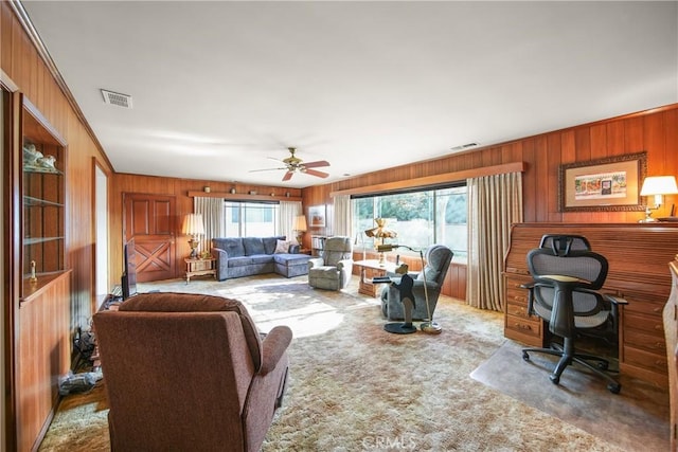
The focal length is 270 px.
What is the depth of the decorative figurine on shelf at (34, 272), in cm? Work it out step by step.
Edge pixels: (32, 260), (33, 281)
Physical span ~ 13.9 cm
Span in the image = sqrt((33 - 32)**2 + (281 - 260)**2) = 21 px
Distance = focal length * physical span / span in the image = 270 * 13.9 / 21 = 178.7 cm
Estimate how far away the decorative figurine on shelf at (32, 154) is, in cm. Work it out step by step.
Edge pixels: (30, 141), (30, 166)
Physical span ~ 16.5 cm
Span in the image = 166 - 141 = 25 px
Distance = focal length * physical span / span in the image = 270 * 16.5 / 25 = 178.2 cm
